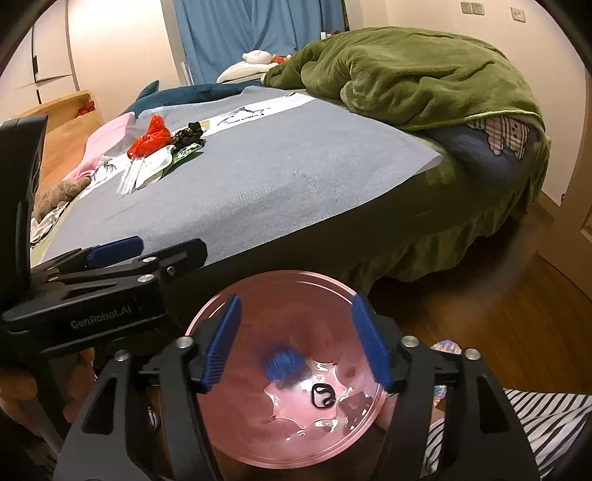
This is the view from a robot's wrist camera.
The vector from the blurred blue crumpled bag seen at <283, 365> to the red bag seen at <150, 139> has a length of 57 cm.
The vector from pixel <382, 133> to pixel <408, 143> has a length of 6 cm.
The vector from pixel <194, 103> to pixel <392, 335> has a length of 152 cm.
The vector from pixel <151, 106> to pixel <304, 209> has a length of 139 cm.
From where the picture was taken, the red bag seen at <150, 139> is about 40 cm away.
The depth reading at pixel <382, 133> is 31 cm.
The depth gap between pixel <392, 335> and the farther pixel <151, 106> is 91 cm.
